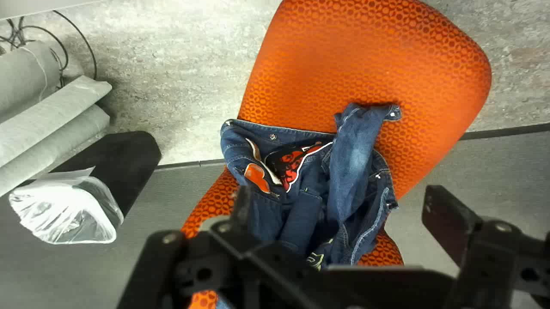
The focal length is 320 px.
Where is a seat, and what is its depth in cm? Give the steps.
Location: (365, 52)
Edges: (268, 28), (466, 129)
Apparent size = √((466 - 268)² + (129 - 28)²) = 222 px
True size ≈ 49.7 cm
Depth = focal length · true size / apparent size = 320 · 49.7 / 222 = 71.6 cm
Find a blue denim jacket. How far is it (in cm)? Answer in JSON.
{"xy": [316, 175], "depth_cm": 68.6}
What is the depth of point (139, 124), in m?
1.585
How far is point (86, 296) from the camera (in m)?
2.645
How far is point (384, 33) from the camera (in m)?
0.633
